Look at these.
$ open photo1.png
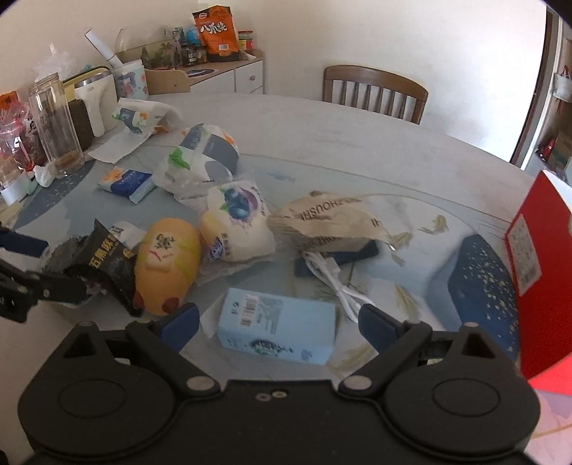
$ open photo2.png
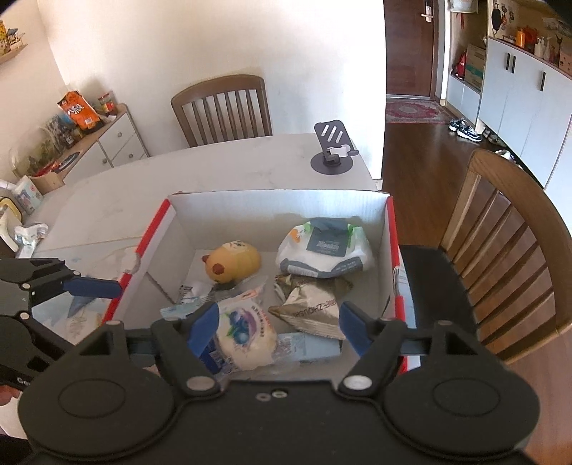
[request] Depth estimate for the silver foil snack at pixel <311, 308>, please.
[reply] Maybe 26.1 cm.
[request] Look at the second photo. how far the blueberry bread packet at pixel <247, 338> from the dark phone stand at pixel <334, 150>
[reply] About 35.1 cm, straight-line.
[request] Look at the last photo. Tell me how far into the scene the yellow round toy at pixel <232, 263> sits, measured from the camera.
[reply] Depth: 30.5 cm.
